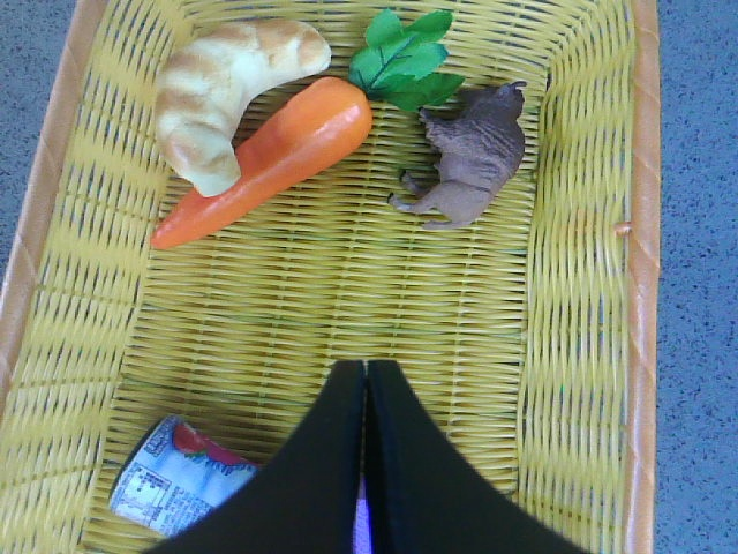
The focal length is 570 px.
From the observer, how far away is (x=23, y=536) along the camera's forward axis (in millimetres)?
259

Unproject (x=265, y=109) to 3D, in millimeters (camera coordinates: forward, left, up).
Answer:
(325, 57, 88)

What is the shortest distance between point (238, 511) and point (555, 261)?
272mm

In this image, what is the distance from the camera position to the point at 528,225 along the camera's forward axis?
32.8 centimetres

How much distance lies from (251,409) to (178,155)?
138 millimetres

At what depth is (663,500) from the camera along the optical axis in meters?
0.310

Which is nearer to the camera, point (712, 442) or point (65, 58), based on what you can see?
point (65, 58)

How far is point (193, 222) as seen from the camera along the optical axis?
308 mm

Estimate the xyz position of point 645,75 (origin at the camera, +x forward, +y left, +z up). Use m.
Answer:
(0.286, -0.140, 0.094)

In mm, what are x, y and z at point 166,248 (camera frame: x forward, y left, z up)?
(321, 112, 8)

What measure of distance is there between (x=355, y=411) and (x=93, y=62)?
0.869 ft

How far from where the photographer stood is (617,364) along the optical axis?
26.3cm

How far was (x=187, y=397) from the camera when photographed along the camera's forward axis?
30.9 centimetres

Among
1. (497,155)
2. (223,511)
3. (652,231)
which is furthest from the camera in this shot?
(497,155)

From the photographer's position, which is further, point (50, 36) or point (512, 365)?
point (50, 36)

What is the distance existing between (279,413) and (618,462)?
168 millimetres

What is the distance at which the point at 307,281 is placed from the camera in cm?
32.2

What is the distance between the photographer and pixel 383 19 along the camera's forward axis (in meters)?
0.300

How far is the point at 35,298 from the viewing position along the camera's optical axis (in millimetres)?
260

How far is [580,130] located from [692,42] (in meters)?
0.115

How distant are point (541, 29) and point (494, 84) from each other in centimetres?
4.0

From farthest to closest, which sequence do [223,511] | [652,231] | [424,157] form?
1. [424,157]
2. [652,231]
3. [223,511]

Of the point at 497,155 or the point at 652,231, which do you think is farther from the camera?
the point at 497,155
